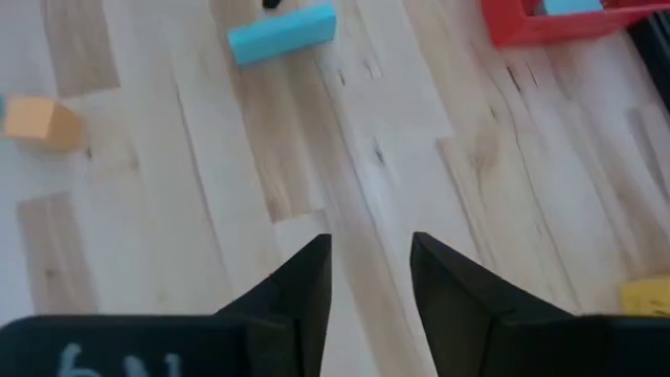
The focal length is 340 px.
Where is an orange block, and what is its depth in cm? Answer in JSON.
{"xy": [40, 122], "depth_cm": 22.8}
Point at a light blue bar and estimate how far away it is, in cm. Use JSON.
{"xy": [273, 37], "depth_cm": 27.0}
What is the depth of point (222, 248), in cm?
25.5
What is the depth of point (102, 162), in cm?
25.7
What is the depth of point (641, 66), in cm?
33.8
